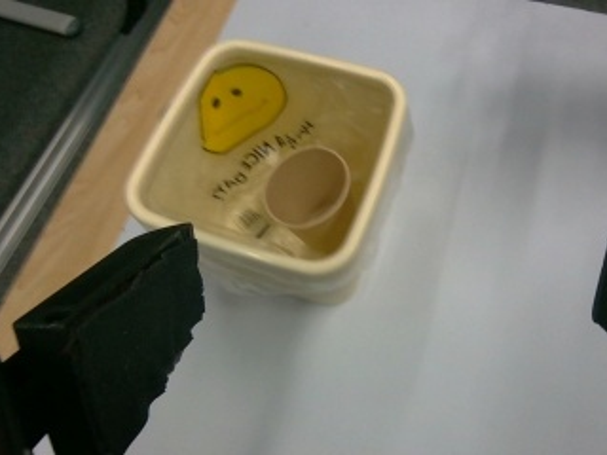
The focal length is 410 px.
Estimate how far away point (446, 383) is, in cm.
35.7
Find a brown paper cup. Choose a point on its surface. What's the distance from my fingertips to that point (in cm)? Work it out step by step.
Where the fingertips would meet: pixel (395, 235), depth ≈ 11.2 cm
Brown paper cup: pixel (308, 188), depth ≈ 35.7 cm
Ahead = object depth - fingertip depth = 35.7 - 11.2 = 24.5 cm
Right of the fingertips ≈ -5.4 cm
Down from the fingertips ≈ -3.6 cm
Total distance = √(ahead² + right² + down²) = √(24.5² + (-5.4)² + (-3.6)²) = 25.3 cm
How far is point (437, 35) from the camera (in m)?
0.498
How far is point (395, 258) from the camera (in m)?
0.399
